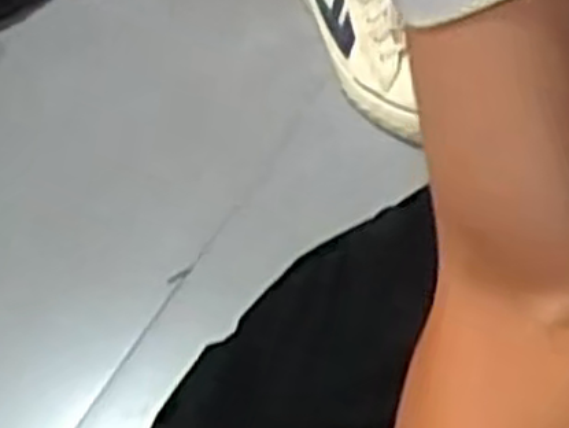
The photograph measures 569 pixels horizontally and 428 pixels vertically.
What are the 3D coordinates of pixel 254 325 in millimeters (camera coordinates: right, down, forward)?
(-17, 61, 546)

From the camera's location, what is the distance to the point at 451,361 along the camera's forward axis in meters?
0.312

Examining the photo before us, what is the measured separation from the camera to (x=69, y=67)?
90.6cm

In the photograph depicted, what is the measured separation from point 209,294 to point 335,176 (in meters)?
0.141

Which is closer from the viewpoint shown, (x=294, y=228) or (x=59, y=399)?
(x=294, y=228)

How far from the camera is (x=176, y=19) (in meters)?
0.903

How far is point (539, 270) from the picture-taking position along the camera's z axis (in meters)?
0.298

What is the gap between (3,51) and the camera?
0.860 metres

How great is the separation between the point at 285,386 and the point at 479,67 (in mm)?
292

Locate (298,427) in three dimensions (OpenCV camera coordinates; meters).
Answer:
(0.007, 0.111, 0.523)

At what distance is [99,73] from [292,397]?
1.601 feet

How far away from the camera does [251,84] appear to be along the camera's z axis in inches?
33.70

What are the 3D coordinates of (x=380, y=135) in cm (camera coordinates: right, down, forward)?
(7.9, -6.5, 82.3)

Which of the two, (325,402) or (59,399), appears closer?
(325,402)

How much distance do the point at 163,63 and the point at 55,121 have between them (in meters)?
0.110

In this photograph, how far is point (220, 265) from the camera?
2.553ft

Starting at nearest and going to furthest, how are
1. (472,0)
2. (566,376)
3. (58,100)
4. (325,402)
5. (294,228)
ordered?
(472,0) → (566,376) → (325,402) → (294,228) → (58,100)

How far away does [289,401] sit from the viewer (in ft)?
1.720

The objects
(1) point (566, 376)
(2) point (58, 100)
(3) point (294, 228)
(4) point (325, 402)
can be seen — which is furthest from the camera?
(2) point (58, 100)

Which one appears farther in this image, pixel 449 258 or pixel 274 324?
pixel 274 324

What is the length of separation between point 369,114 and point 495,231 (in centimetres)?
51.5

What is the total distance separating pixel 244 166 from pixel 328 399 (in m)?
0.331

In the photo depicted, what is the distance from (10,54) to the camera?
862 millimetres
